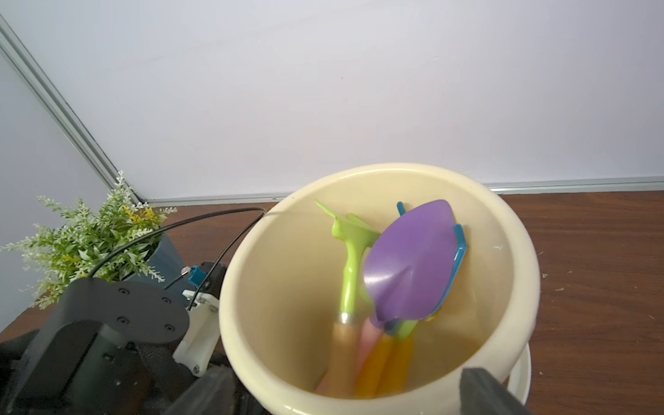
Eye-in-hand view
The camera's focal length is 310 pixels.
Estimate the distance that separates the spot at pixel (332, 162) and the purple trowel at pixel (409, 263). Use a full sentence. The actual distance between the spot at pixel (332, 162) and the purple trowel at pixel (409, 263) is close to 342 mm.
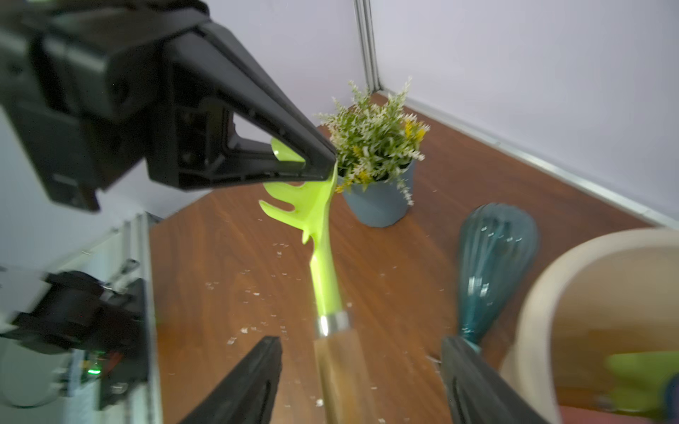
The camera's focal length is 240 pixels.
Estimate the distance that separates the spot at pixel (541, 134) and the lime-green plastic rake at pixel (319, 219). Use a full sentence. The actual distance between the spot at pixel (541, 134) and the lime-green plastic rake at pixel (319, 219) is close to 474 mm.
